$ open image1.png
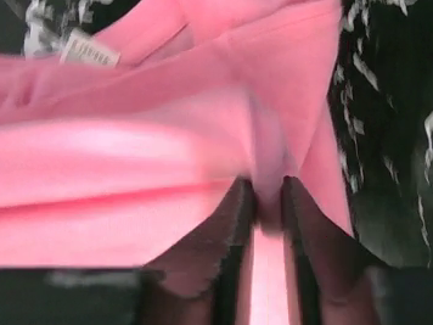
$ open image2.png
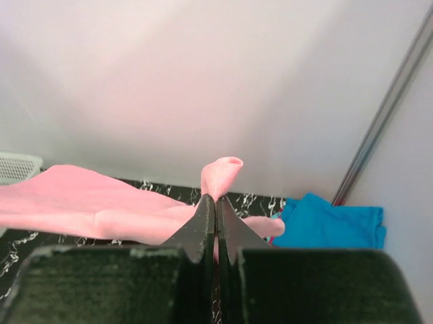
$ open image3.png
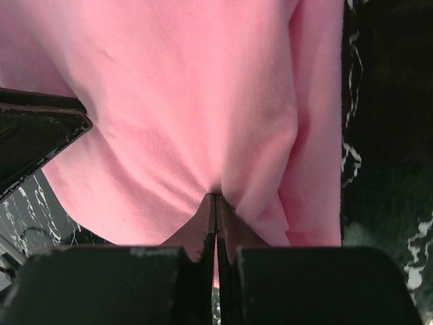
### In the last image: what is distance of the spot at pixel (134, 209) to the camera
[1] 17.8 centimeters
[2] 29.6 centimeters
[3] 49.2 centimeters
1

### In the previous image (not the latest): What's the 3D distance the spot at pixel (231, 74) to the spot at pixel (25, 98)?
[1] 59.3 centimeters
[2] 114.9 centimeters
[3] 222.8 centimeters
1

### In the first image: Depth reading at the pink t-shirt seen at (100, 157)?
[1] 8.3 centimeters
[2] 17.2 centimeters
2

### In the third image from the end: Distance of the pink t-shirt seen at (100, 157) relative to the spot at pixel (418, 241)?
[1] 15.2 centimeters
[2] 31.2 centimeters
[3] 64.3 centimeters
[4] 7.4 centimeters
1

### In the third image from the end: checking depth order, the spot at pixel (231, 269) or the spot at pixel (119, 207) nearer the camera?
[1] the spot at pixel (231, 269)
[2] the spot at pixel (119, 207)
1

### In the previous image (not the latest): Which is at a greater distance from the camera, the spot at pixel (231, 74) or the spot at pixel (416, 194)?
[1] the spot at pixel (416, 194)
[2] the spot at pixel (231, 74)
2

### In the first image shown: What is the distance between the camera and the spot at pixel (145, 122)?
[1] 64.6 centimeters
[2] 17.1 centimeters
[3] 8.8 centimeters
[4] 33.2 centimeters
2

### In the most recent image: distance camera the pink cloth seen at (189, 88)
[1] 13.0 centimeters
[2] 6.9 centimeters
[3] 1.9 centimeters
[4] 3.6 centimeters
1

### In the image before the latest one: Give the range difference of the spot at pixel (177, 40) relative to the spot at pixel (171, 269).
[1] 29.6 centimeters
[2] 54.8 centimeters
2

